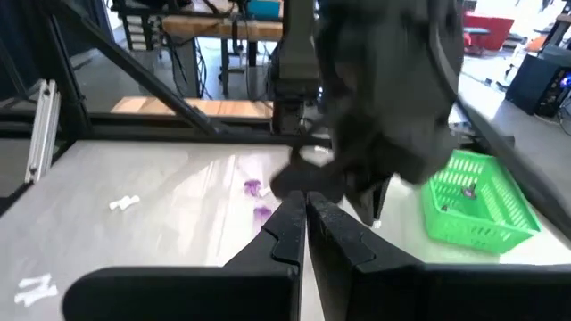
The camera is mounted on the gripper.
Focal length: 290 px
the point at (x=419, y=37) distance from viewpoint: 6 inches
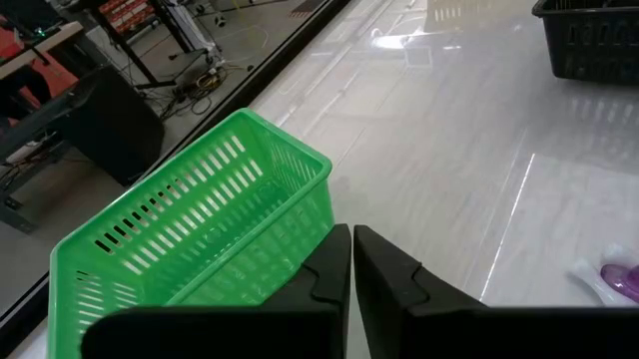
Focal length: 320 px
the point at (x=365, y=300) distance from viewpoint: 3 inches
